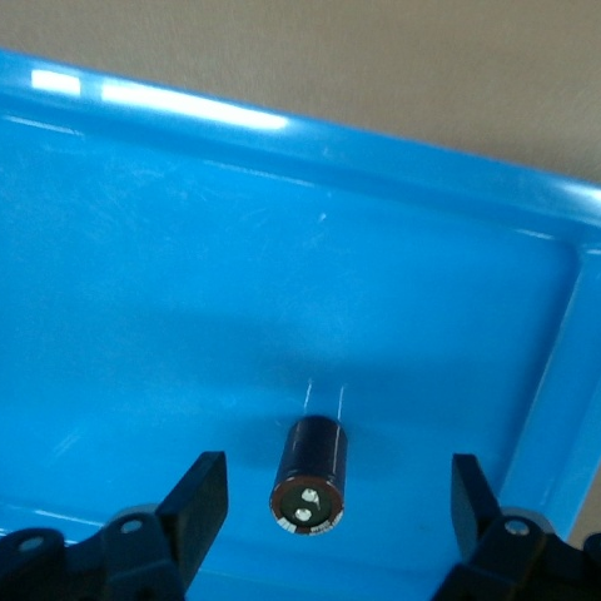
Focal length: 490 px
[INFO] the capacitor length: 5 cm.
[INFO] estimated width of the capacitor: 3 cm.
[INFO] the capacitor distance from lens: 19 cm.
[INFO] true distance the capacitor @ (307, 500) to the blue tray @ (187, 259): 11 cm.
